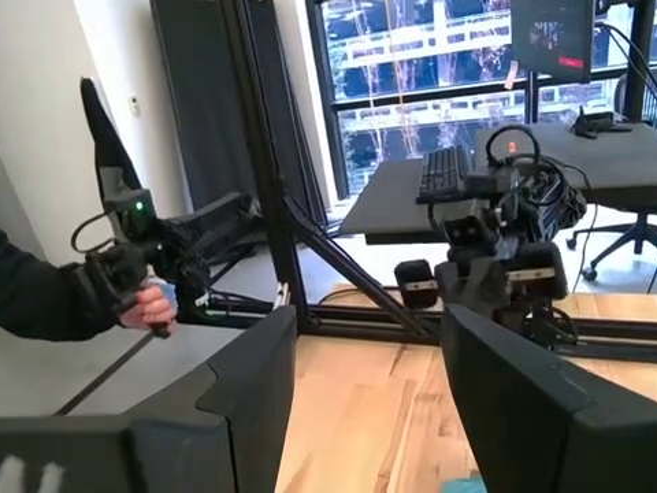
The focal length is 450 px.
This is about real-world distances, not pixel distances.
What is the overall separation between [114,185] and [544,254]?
2.807 meters

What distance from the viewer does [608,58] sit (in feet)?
8.954

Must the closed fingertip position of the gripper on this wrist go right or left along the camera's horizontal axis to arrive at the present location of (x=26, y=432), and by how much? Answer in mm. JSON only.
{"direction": "left", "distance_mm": 35}

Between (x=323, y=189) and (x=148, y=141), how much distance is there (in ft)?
4.574

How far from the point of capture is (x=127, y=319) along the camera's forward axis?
0.705 meters

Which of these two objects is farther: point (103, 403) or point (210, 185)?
point (210, 185)

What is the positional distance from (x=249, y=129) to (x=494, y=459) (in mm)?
640

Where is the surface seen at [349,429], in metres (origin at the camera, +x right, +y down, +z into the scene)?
(0.029, 0.247, 0.596)

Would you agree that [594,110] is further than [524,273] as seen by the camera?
Yes

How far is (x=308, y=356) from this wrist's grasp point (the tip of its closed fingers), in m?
0.671

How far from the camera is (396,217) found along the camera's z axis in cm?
111.9

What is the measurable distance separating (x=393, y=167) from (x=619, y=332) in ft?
3.252

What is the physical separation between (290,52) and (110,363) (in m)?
2.528

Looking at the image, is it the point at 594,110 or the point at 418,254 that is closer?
the point at 418,254

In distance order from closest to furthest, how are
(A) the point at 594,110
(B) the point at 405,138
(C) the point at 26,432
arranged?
(C) the point at 26,432
(A) the point at 594,110
(B) the point at 405,138

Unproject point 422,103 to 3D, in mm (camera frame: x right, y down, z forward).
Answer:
(757, -1155, 3548)

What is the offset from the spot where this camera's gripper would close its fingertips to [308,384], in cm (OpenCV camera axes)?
(-4.3, 19.8, 58.5)

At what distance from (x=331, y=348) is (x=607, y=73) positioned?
9.906 feet

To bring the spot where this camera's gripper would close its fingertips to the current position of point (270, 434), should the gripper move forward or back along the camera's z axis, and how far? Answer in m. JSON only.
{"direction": "back", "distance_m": 0.030}

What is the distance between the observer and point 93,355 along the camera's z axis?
2.473 m

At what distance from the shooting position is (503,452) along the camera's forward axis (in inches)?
2.97

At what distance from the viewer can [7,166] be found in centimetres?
331.2

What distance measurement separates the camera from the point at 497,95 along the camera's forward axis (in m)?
3.327

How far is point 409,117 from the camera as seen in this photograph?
3.622 metres

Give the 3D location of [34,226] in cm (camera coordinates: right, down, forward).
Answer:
(-234.3, -15.9, 351.5)

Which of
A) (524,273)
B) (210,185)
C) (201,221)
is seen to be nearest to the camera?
(524,273)

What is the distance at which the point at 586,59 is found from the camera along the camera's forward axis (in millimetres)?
856
